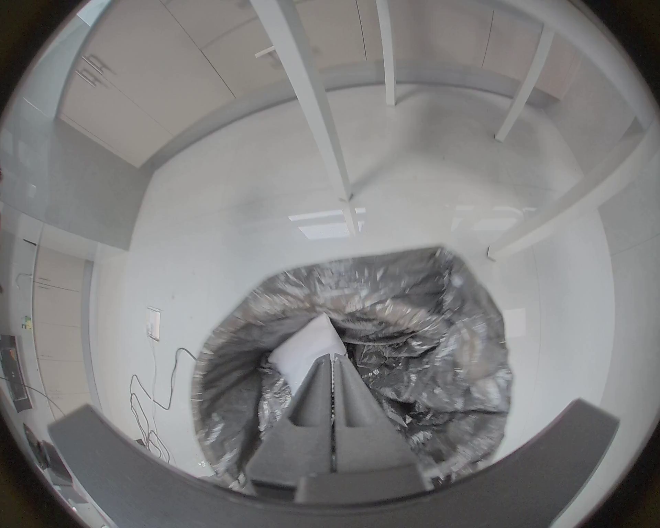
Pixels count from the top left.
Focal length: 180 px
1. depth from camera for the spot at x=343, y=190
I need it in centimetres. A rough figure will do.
34 centimetres
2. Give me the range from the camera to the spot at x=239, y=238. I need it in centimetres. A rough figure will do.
43 centimetres
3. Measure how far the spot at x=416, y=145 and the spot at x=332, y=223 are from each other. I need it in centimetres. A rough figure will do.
30 centimetres
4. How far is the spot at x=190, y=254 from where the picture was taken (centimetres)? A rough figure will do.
47 centimetres
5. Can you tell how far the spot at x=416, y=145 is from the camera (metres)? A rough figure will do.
0.37 metres
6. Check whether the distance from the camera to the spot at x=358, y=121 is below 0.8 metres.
yes
